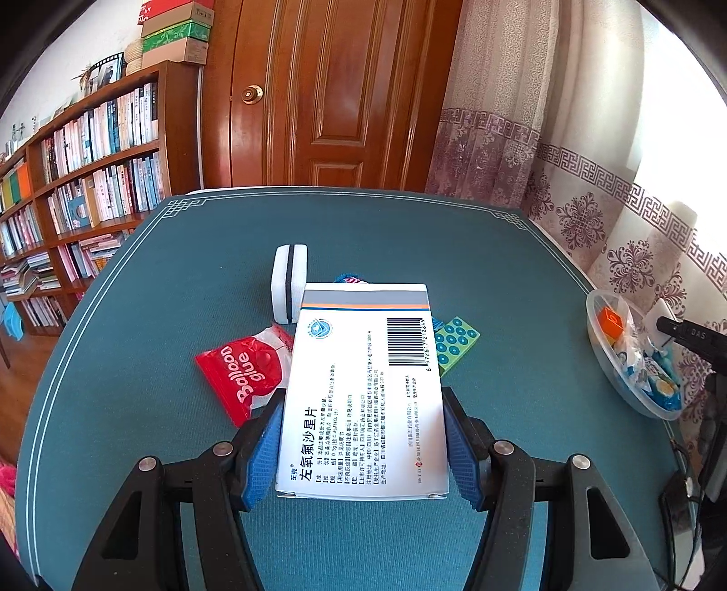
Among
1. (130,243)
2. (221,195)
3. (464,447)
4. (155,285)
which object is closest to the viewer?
(464,447)

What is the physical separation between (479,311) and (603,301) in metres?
0.233

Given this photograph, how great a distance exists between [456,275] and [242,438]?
0.303 metres

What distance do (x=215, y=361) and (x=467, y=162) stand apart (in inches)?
26.80

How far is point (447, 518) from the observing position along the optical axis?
0.140m

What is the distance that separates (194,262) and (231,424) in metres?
0.213

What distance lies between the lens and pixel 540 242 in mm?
454

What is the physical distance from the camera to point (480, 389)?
214mm

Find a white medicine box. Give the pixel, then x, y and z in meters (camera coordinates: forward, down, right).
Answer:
(364, 400), at (0.104, 0.031, -0.001)

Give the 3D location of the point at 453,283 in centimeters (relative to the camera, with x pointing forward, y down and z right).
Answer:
(31.3, -4.2, 10.2)

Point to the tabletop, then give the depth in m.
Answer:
(182,291), 0.250 m

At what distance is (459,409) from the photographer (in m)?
0.097

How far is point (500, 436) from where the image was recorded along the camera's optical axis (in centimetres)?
18.5

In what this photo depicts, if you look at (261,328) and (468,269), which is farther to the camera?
(468,269)

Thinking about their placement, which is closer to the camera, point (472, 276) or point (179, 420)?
point (179, 420)

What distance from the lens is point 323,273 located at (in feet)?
0.967

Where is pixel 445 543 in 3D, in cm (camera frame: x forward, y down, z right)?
(12.8, 13.8, 4.9)

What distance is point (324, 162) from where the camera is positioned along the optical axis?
86.4 cm

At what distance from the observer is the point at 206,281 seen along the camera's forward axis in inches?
10.41
